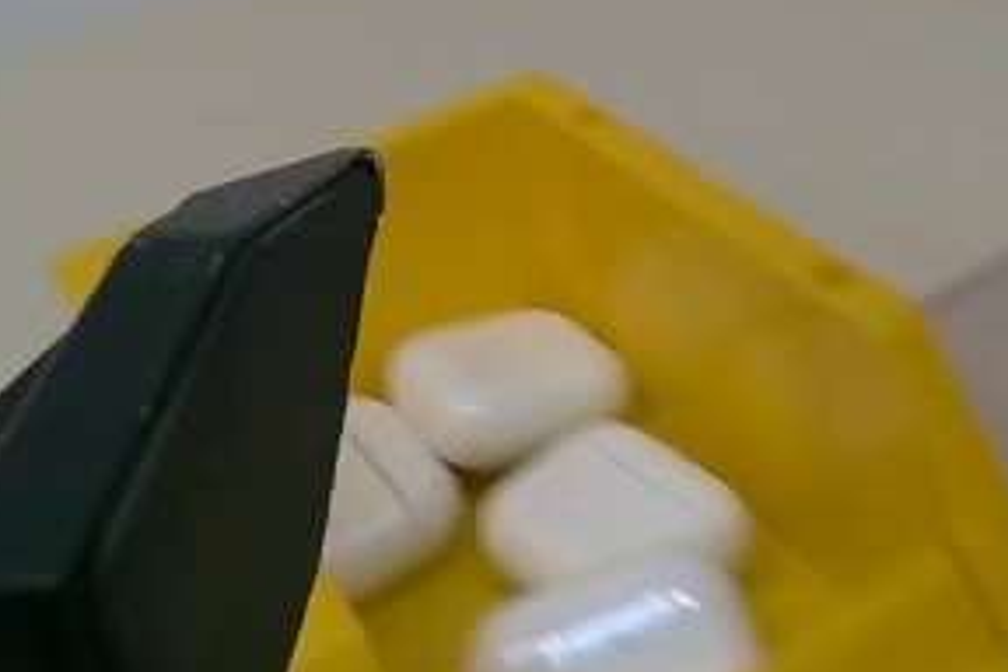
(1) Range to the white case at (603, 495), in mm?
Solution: The white case at (603, 495) sits 264 millimetres from the camera.
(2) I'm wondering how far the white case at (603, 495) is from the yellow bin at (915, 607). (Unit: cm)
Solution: A straight line from the yellow bin at (915, 607) to the white case at (603, 495) would be 7.3 centimetres long.
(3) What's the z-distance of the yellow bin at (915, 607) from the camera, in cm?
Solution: The camera sees the yellow bin at (915, 607) at a depth of 21.3 centimetres.
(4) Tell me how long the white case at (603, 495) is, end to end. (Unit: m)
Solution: The physical length of the white case at (603, 495) comes to roughly 0.049 metres.
